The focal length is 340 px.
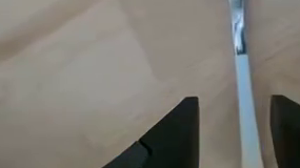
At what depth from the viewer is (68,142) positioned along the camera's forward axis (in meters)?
0.173

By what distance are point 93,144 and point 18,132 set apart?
42 millimetres

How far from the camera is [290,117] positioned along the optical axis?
0.279ft

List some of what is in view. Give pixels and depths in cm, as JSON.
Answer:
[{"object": "handle", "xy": [243, 91], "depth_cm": 13.5}]

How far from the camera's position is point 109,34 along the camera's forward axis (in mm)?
160

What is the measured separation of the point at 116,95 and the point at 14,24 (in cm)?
6.6

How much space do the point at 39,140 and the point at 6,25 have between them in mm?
60

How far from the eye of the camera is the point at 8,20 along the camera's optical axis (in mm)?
181

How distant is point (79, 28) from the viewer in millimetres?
166

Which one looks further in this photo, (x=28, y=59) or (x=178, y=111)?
(x=28, y=59)

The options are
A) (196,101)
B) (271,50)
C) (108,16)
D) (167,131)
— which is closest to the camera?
(167,131)

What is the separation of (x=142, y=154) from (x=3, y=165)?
5.51 inches

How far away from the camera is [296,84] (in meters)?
0.130

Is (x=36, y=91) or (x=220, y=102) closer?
(x=220, y=102)

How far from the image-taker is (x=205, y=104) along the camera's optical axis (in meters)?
0.145

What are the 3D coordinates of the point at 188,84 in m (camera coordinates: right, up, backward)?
(0.017, 0.000, -0.147)

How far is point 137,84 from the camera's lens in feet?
0.514

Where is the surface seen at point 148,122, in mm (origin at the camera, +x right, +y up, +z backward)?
(0, -17, -156)
